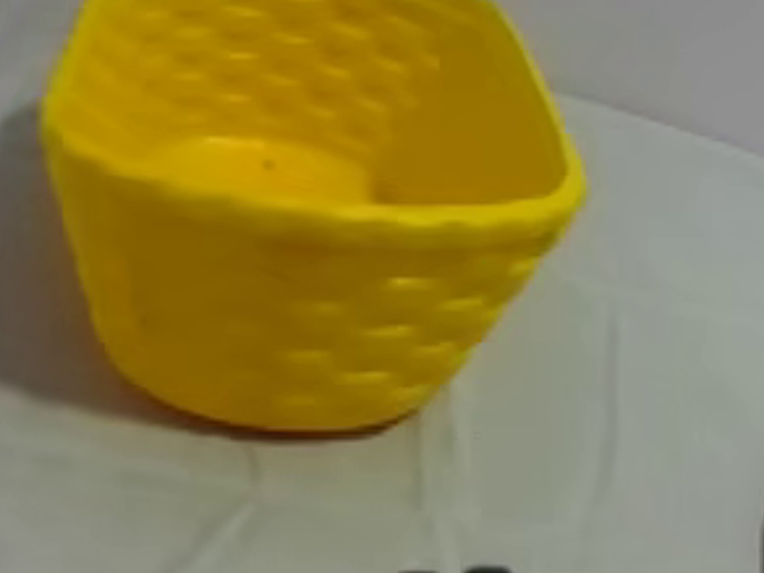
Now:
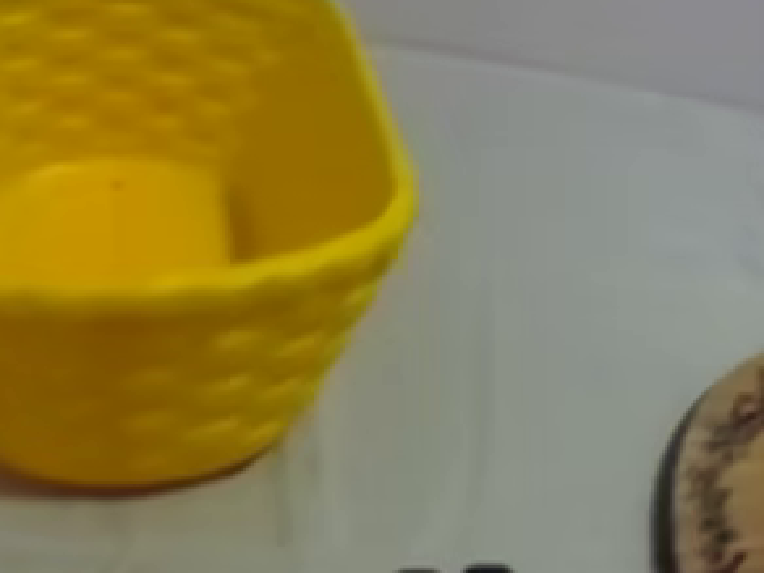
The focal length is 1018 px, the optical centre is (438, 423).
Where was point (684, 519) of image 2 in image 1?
out of view
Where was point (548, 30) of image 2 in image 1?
[682, 91]
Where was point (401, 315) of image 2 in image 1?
[535, 323]
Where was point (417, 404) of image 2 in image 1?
[547, 403]
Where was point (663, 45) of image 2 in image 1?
out of view
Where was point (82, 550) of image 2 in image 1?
[211, 486]
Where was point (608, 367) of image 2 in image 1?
[728, 397]
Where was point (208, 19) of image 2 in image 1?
[381, 16]
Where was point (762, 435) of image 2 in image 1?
out of view
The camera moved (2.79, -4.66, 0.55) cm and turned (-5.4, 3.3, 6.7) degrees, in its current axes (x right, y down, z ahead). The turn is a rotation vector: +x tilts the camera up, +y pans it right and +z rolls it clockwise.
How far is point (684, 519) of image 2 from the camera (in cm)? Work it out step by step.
Match in image 1: out of view, so can't triangulate
Depth ≈ 41.1 cm
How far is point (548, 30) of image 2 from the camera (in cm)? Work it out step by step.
Match in image 1: (682, 91)
Lens distortion: too large to triangulate
Depth ≈ 67.9 cm
